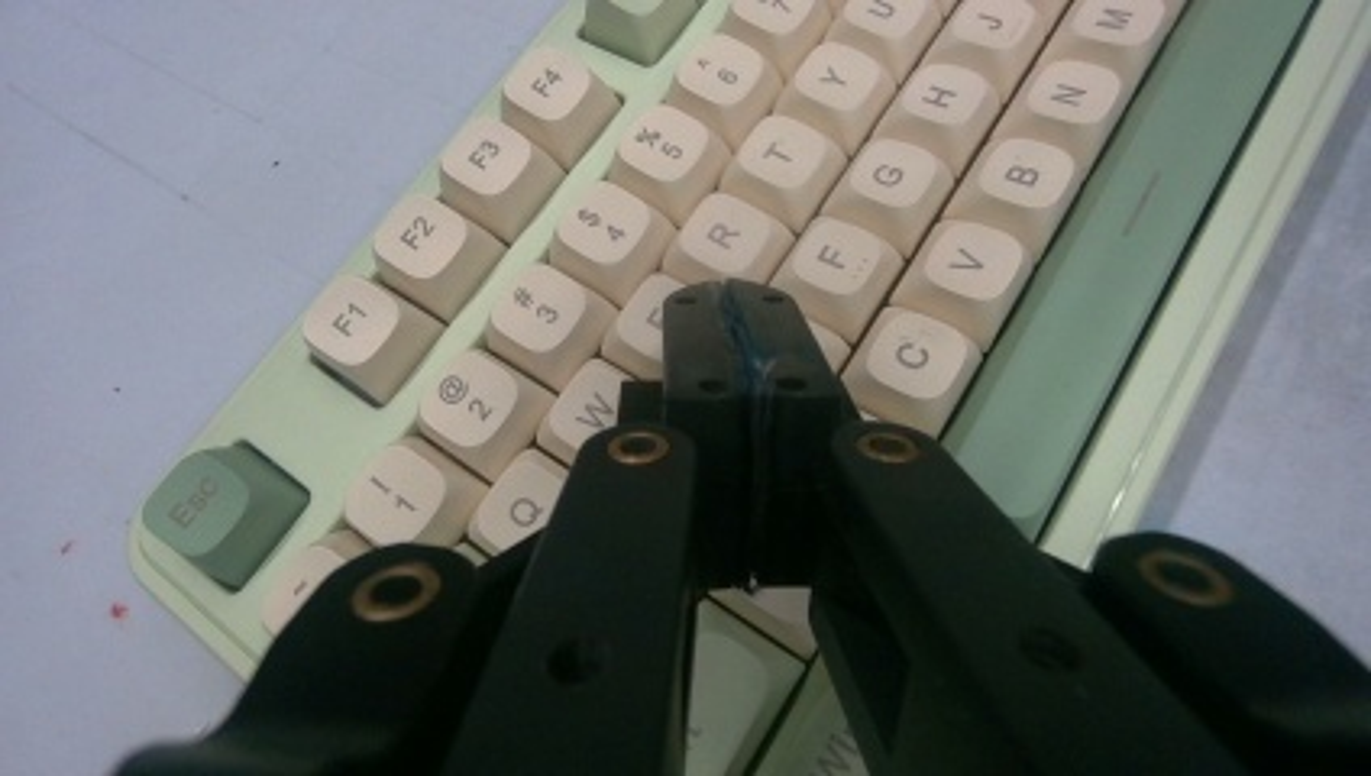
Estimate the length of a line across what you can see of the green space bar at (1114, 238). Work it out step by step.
Actual size ~ 1.7 cm
Edge pixels: (1071, 215), (1170, 268)
Size in the image = sqrt((1170 - 1071)**2 + (268 - 215)**2) = 112 px
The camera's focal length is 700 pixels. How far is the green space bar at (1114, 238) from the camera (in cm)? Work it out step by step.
Distance = focal length * actual size / size in the image = 700 * 1.7 / 112 = 10.6 cm
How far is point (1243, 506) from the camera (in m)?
0.118
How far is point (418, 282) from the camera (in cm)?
12.3
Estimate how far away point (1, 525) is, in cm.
16.6
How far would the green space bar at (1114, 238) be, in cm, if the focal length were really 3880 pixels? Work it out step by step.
Distance = focal length * actual size / size in the image = 3880 * 1.7 / 112 = 58.9 cm
